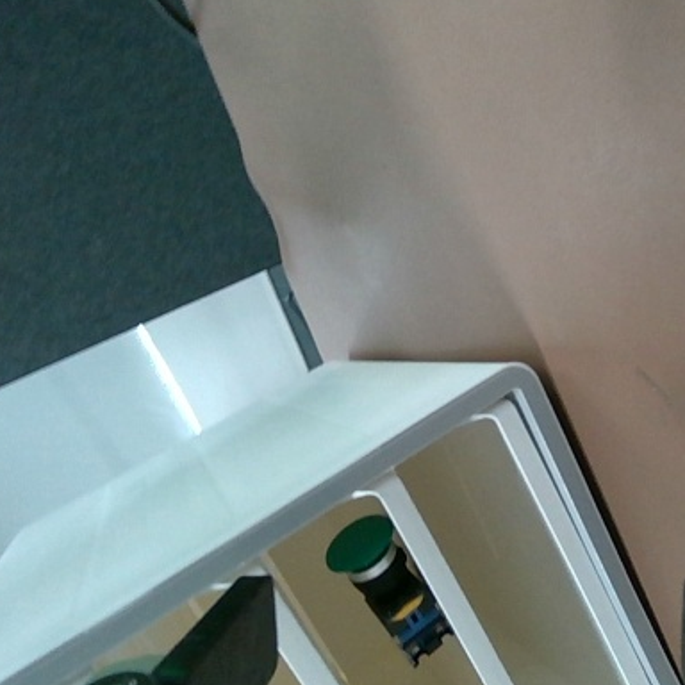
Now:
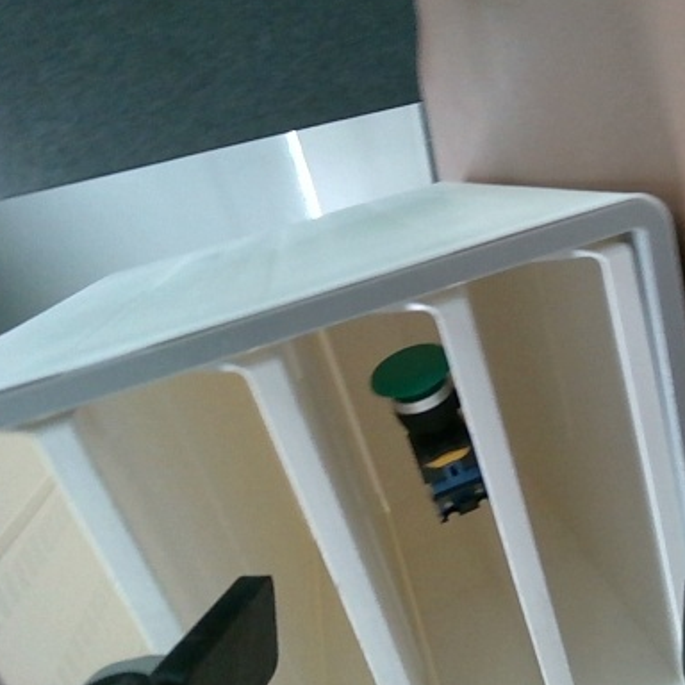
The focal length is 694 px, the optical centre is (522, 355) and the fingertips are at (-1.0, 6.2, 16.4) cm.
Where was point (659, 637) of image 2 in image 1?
out of view
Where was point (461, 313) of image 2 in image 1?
[397, 488]
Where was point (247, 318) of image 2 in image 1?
[235, 539]
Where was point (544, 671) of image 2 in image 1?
out of view
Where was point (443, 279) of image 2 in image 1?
[381, 466]
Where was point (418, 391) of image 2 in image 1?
[370, 559]
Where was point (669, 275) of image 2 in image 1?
[549, 418]
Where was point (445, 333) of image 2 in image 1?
[388, 507]
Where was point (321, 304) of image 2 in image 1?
[291, 511]
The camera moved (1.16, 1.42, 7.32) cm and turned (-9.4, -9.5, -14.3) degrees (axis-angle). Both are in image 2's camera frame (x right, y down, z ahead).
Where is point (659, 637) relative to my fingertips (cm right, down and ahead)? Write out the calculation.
Same point in image 1: out of view, so can't triangulate
Estimated depth ≈ 38.3 cm
Right of the camera = (x - centre x) * depth / focal length = (659 - 522) * 38.3 / 694 = 7.6 cm
Down from the camera = (y - centre y) * depth / focal length = (637 - 355) * 38.3 / 694 = 15.6 cm
From the fingertips = (right, down, depth) - fingertips = (7.6, 15.6, 38.3) - (-1.0, 6.2, 16.4) = (8.6, 9.4, 21.9) cm
Between the fingers? no
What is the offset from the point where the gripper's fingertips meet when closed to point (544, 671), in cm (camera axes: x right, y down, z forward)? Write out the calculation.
Same point in image 1: out of view, so can't triangulate
Estimated depth ≈ 30.1 cm
Right of the camera = (x - centre x) * depth / focal length = (544 - 522) * 30.1 / 694 = 1.0 cm
Down from the camera = (y - centre y) * depth / focal length = (671 - 355) * 30.1 / 694 = 13.7 cm
From the fingertips = (right, down, depth) - fingertips = (1.0, 13.7, 30.1) - (-1.0, 6.2, 16.4) = (2.0, 7.5, 13.7) cm
Between the fingers? no
